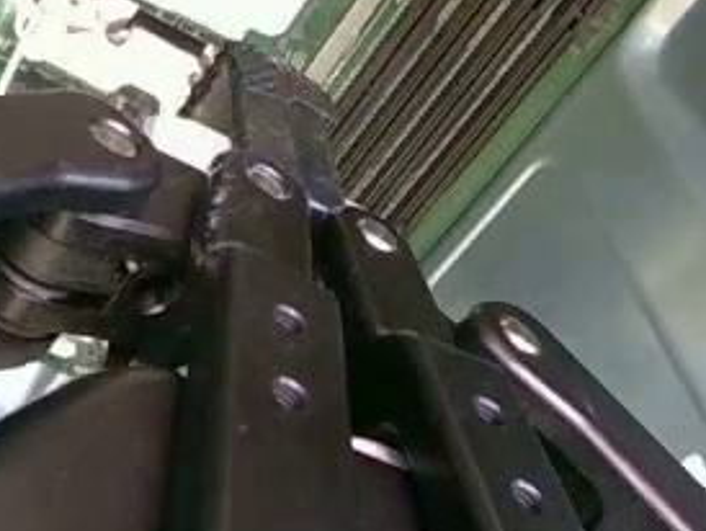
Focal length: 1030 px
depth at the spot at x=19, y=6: 22.3 centimetres.
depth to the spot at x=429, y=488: 9.1 centimetres.
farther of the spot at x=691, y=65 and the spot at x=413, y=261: The spot at x=691, y=65.
